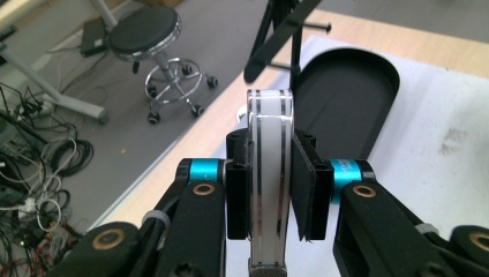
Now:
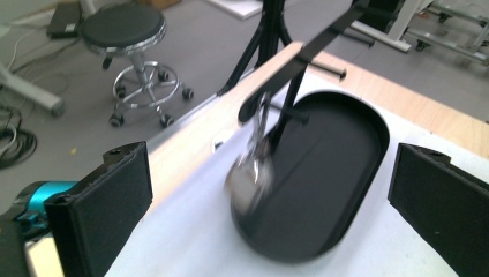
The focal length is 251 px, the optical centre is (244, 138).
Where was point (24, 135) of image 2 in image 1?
[82, 144]
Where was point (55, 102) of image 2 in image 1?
[100, 111]
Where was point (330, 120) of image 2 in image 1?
[341, 76]
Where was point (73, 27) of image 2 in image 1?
[100, 41]
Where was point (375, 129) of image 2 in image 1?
[387, 77]
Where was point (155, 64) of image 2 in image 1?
[177, 59]
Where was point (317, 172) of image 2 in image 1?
[333, 124]
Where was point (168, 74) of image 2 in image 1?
[191, 67]
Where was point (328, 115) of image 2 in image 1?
[339, 72]
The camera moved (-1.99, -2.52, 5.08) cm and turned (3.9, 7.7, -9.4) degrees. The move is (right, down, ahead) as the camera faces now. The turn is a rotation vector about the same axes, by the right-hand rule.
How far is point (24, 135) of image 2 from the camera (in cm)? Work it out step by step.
Same point in image 1: (82, 144)
Lens distortion: small
Without the rotation = (82, 144) rotated by (-3.9, -7.7, 9.4) degrees = (29, 130)
Parallax in x = 29 - 24 = 5 px, too small to triangulate
Estimated depth ~ 115.5 cm
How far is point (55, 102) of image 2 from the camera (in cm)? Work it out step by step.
Same point in image 1: (100, 111)
Lens distortion: small
Without the rotation = (100, 111) rotated by (-3.9, -7.7, 9.4) degrees = (59, 99)
Parallax in x = 59 - 55 = 4 px, too small to triangulate
Estimated depth ~ 120.9 cm
